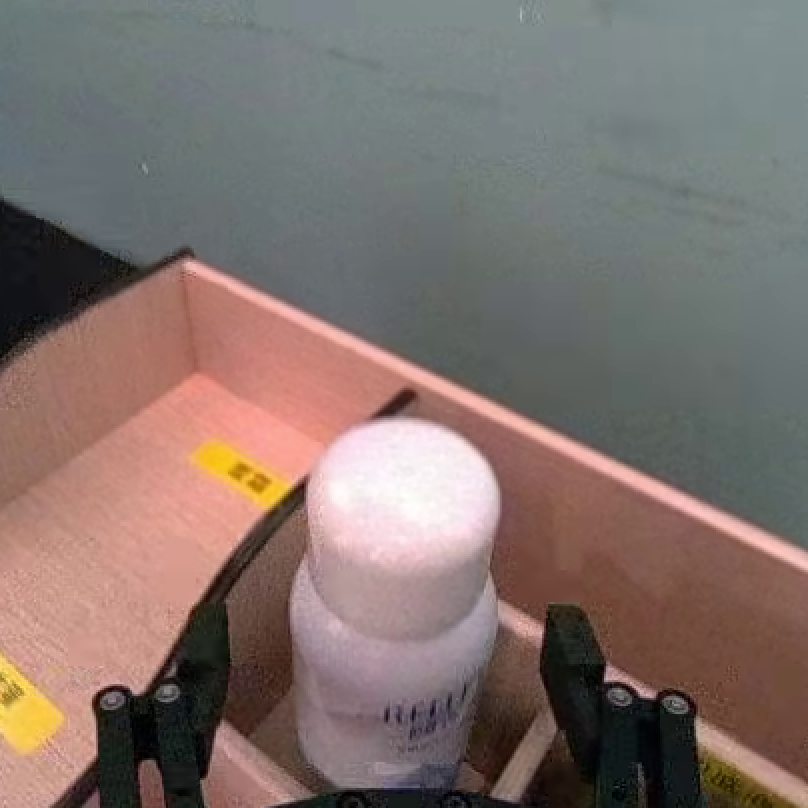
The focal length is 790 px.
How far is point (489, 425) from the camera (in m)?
0.236
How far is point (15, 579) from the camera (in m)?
0.251
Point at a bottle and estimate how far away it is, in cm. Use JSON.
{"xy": [393, 603], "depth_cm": 13.8}
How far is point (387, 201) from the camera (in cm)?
38.1
